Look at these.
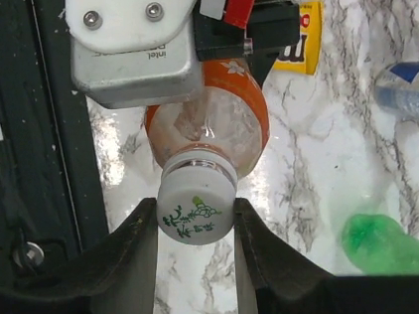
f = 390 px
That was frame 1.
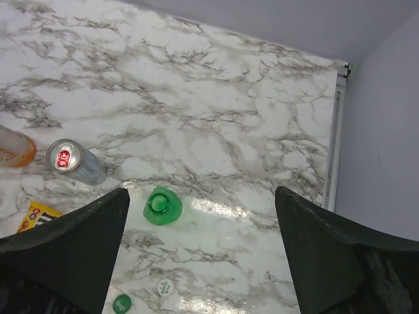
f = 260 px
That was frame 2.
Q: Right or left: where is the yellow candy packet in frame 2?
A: Left
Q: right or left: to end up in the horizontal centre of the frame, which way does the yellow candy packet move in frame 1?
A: Left
